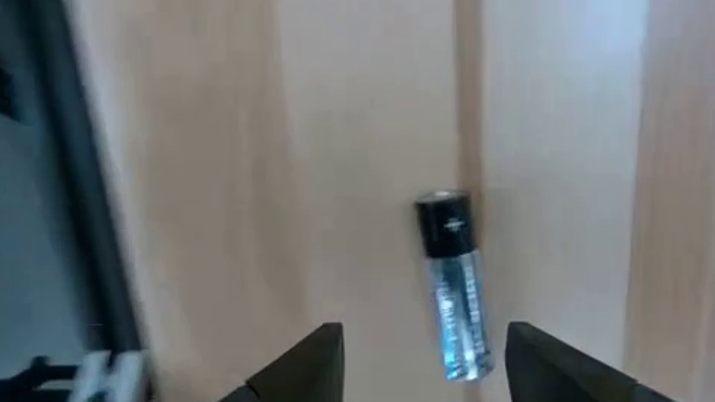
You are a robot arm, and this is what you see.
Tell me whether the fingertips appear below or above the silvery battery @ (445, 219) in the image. The fingertips appear below the silvery battery @ (445, 219) in the image.
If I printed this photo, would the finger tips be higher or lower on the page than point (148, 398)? In the photo, the finger tips appear higher than point (148, 398).
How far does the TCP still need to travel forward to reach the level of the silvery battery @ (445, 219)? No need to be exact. Around 2 cm forward.
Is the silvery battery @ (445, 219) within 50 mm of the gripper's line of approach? yes
